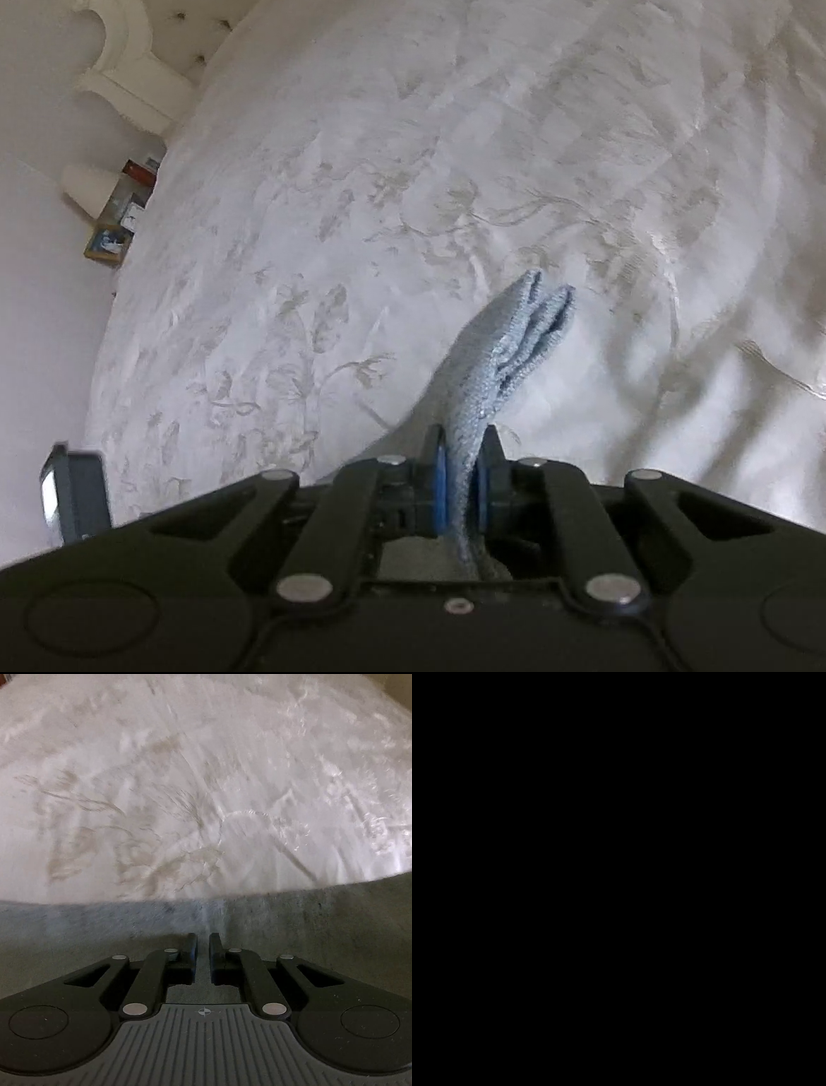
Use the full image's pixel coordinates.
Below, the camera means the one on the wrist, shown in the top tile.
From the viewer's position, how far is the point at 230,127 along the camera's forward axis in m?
0.971

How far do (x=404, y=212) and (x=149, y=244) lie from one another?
38.01 inches

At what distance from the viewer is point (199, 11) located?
1.475m

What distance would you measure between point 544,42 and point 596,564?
38.1 centimetres

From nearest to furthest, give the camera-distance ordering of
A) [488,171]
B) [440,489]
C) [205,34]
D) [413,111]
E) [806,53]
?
[440,489]
[806,53]
[488,171]
[413,111]
[205,34]

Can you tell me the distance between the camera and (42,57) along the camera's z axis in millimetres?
1518

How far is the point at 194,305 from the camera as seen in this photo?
653 mm

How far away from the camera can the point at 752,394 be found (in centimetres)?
18.6

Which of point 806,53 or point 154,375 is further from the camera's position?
point 154,375

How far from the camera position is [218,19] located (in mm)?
1504

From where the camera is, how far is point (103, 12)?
4.647 feet

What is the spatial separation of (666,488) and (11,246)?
245.1cm

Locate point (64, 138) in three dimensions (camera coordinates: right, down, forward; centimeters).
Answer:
(-152.6, -83.0, 181.2)

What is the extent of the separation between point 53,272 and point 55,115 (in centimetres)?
66.7

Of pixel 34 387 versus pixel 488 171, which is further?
pixel 34 387

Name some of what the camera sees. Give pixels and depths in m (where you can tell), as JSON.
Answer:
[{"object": "grey pants", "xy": [509, 341]}, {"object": "bedspread", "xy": [588, 129], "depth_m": 0.297}]

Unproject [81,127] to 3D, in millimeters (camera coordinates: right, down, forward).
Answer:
(-1412, -856, 1788)

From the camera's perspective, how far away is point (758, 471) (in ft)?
0.564
